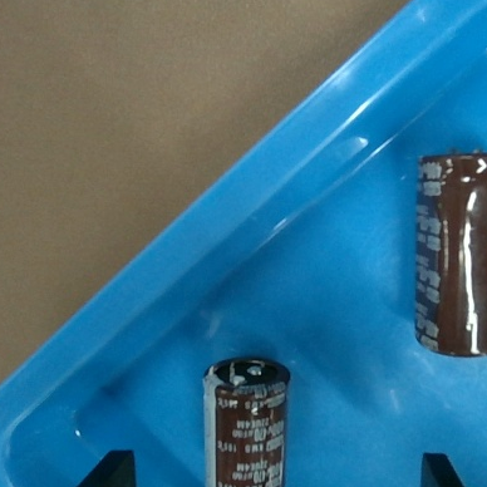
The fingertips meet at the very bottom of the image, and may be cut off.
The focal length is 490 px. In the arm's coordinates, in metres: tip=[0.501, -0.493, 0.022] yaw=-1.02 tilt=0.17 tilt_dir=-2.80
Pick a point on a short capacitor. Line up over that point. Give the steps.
Short capacitor: at (247, 429)
Spot straight below the gripper: (279, 475)
Offset right in the image ≈ -0.010 m
Offset up in the image ≈ 0.020 m
Image right, in the arm's axes = (cos(yaw), sin(yaw)) = (cos(-1.02), sin(-1.02)) = (0.523, -0.852)
Image up, in the arm's axes = (-sin(yaw), cos(yaw)) = (0.852, 0.523)
Move = offset right · image right + offset up · image up = -0.010 · (0.523, -0.852) + 0.020 · (0.852, 0.523) = (0.012, 0.019) m
Target = tip + move = (0.501, -0.493) + (0.012, 0.019) = (0.513, -0.474) m
Distance to move = √(0.012² + 0.019²) = 0.022 m
Lined up to begin with (within 0.02 m)? 0.022 ≥ 0.02, so no
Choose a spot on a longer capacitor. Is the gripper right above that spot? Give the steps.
Longer capacitor: at (467, 252)
Spot straight below the gripper: (279, 475)
Offset right in the image ≈ 0.057 m
Offset up in the image ≈ 0.077 m
Image right, in the arm's axes = (cos(yaw), sin(yaw)) = (cos(-1.02), sin(-1.02)) = (0.523, -0.852)
Image up, in the arm's axes = (-sin(yaw), cos(yaw)) = (0.852, 0.523)
Move = offset right · image right + offset up · image up = 0.057 · (0.523, -0.852) + 0.077 · (0.852, 0.523) = (0.095, -0.008) m
Target = tip + move = (0.501, -0.493) + (0.095, -0.008) = (0.596, -0.501) m
Distance to move = √(0.095² + (-0.008)²) = 0.095 m
Lined up (within 0.02 m)? 0.095 ≥ 0.02, so no
